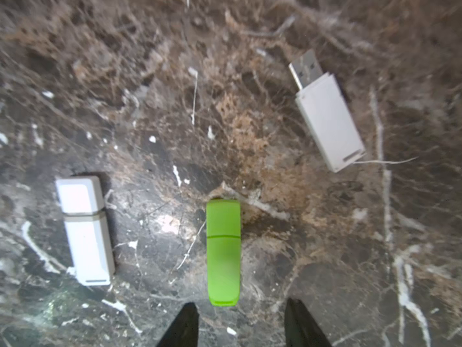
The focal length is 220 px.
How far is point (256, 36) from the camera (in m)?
0.101
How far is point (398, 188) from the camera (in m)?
0.122
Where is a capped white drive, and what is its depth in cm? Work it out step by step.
Position in the image: (86, 230)
Edges: (76, 176), (99, 285)
Apparent size = sqrt((99 - 76)^2 + (285 - 176)^2) = 111 px
Actual size ≈ 5.8 cm
Depth = focal length * actual size / apparent size = 220 * 5.8 / 111 = 11.5 cm
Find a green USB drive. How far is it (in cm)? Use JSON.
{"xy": [223, 251], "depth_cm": 11.8}
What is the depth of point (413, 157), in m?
0.118
